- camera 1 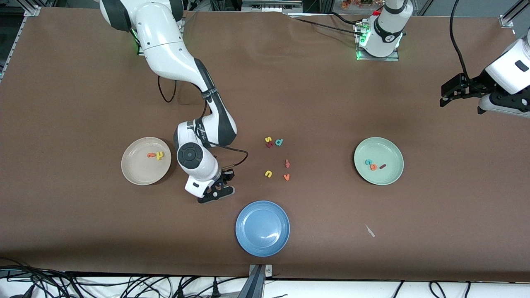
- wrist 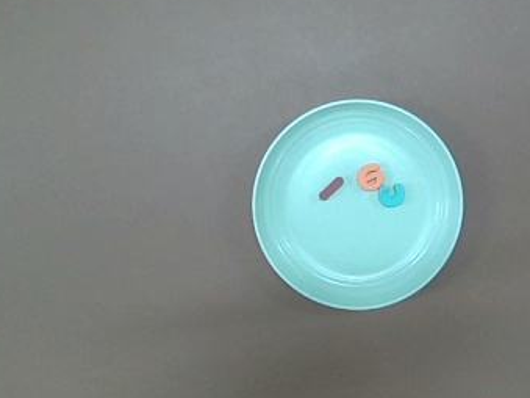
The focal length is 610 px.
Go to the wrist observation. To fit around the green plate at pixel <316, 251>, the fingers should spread 0.198 m.
